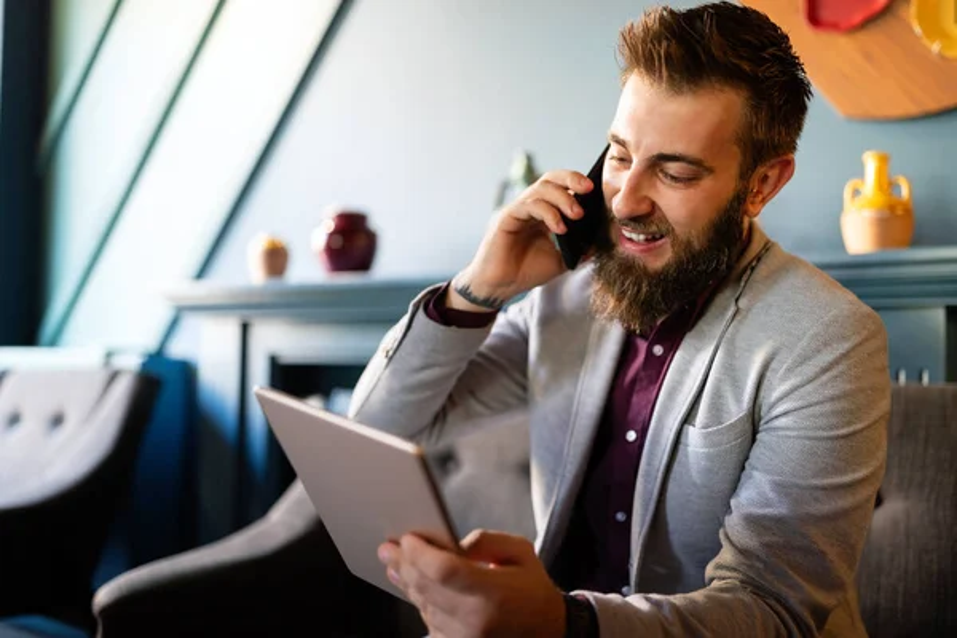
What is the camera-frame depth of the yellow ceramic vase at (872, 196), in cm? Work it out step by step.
Edge pixels: (874, 149), (874, 252)
True size across the line of sight ≈ 18.5 cm
Size in pixels = 252 - 149 = 103 px
Focal length ≈ 1010 px
Depth = focal length · true size / size in pixels = 1010 · 18.5 / 103 = 181.4 cm
